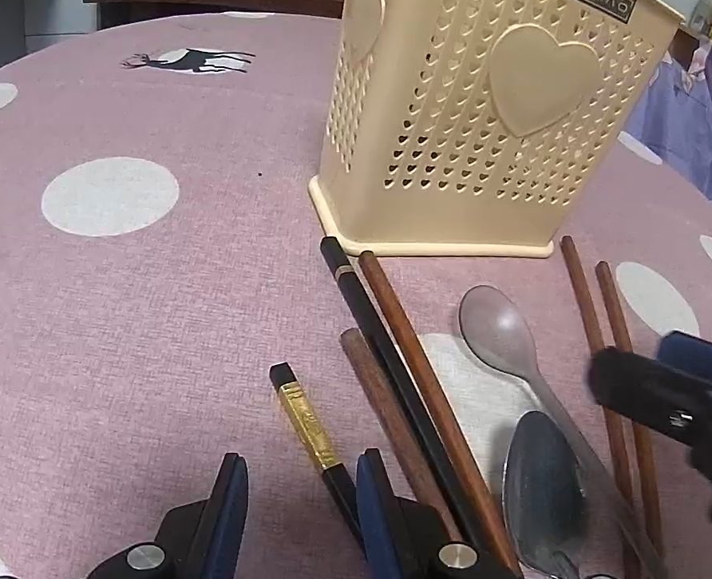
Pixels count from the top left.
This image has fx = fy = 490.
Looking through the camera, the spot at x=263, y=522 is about 0.127 m away.
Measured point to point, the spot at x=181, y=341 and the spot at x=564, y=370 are 0.160 m apart.
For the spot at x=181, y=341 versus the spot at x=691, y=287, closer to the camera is the spot at x=181, y=341.
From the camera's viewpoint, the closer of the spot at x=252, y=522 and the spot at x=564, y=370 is the spot at x=252, y=522.
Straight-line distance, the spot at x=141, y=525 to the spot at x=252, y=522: 0.032 m.
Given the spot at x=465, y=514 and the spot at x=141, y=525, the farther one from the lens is the spot at x=465, y=514.
